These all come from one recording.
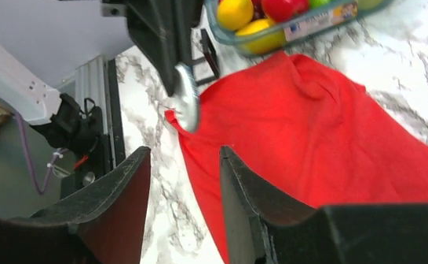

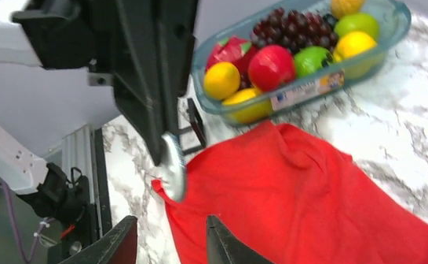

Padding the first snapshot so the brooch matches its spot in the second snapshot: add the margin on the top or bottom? Top
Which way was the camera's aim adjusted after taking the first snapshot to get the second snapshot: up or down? Up
